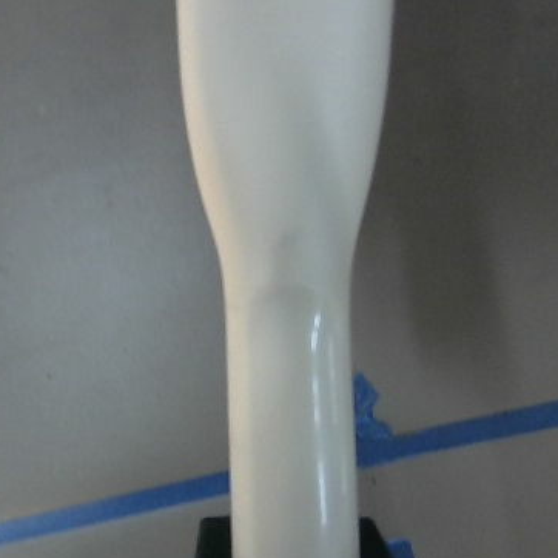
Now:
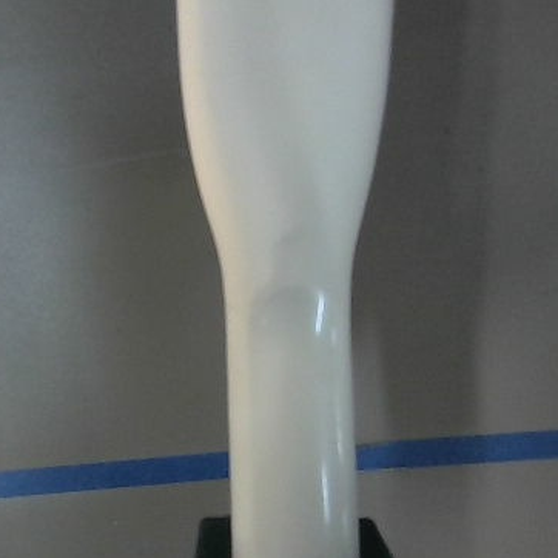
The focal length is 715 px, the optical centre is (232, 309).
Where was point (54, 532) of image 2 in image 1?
[147, 546]
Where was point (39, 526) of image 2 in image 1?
[133, 542]
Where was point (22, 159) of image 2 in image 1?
[73, 246]
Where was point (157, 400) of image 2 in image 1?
[213, 422]
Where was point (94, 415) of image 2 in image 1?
[163, 443]
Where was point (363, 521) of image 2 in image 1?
on the gripper
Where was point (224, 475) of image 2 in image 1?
hidden
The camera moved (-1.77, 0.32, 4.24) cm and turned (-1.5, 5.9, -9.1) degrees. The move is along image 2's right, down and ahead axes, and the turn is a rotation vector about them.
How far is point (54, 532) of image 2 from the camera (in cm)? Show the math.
In image 1: (147, 546)
Lens distortion: small
Corrected for the turn = (147, 546) rotated by (1.5, -5.9, 9.1) degrees = (37, 508)
Shift in y = 508 − 532 = -24 px
Pixels from centre = 508 − 309 = 199 px
Depth = (focal length × move down − pixels from centre × move ahead) ÷ shift = (715 × 0.32 − 199 × 4.24) ÷ (-24) = (228.8 − 843.76) ÷ (-24) = -614.96 ÷ (-24) = 25.6 cm
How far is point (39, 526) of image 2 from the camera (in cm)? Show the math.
In image 1: (133, 542)
Lens distortion: small
Corrected for the turn = (133, 542) rotated by (1.5, -5.9, 9.1) degrees = (23, 502)
Shift in y = 502 − 526 = -24 px
Pixels from centre = 502 − 309 = 193 px
Depth = (focal length × move down − pixels from centre × move ahead) ÷ shift = (715 × 0.32 − 193 × 4.24) ÷ (-24) = (228.8 − 818.32) ÷ (-24) = -589.52 ÷ (-24) = 24.6 cm
